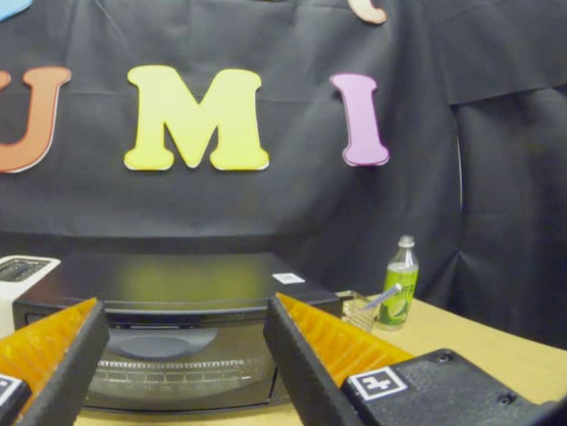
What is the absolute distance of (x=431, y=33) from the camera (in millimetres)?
1128

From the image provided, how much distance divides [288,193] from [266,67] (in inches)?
16.43

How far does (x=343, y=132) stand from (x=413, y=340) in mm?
649

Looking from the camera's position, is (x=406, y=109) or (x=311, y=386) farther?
(x=406, y=109)

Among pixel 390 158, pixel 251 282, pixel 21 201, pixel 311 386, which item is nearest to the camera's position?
pixel 311 386

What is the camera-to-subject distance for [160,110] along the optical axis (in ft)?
2.420

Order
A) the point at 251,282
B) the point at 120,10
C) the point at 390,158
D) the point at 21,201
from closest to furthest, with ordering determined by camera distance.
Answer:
the point at 251,282
the point at 21,201
the point at 120,10
the point at 390,158

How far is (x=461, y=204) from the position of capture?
109.4 centimetres

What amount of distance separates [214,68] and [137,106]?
0.818 feet

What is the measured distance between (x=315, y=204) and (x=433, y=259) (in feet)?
1.705

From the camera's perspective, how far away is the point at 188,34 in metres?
0.777

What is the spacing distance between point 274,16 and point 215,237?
0.792m

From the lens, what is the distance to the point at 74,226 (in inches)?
24.64

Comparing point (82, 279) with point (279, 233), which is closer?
point (82, 279)

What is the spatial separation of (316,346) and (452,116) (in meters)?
1.268

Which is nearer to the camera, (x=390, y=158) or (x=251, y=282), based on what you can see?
(x=251, y=282)

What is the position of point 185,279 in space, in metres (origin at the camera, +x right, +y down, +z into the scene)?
(-0.103, 0.084, 0.346)

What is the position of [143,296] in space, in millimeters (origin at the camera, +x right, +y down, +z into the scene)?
(-123, 91, 278)

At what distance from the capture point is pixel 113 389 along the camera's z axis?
0.264 m

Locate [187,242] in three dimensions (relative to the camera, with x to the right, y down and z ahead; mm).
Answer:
(-213, 78, 726)

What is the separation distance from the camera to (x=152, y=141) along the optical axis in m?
0.722

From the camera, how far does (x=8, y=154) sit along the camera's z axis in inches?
22.18

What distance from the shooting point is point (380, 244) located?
0.966m
